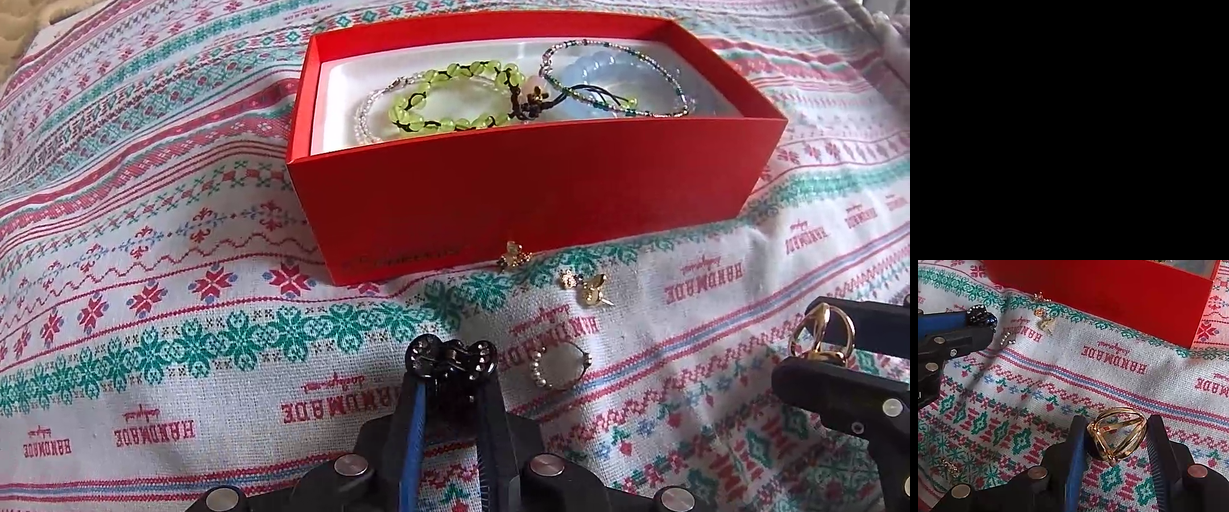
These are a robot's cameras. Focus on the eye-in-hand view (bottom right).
depth from camera for the spot at 1198,433
Reply in plain English.
I'd say 12.6 centimetres.
depth from camera for the spot at 1149,355
Reply in plain English.
I'd say 14.6 centimetres.
depth from camera for the spot at 989,507
Reply in plain English.
I'd say 7.3 centimetres.
depth from camera for the spot at 1151,403
Reply in plain English.
I'd say 14.3 centimetres.
depth from camera for the spot at 932,433
Reply in plain English.
I'd say 15.3 centimetres.
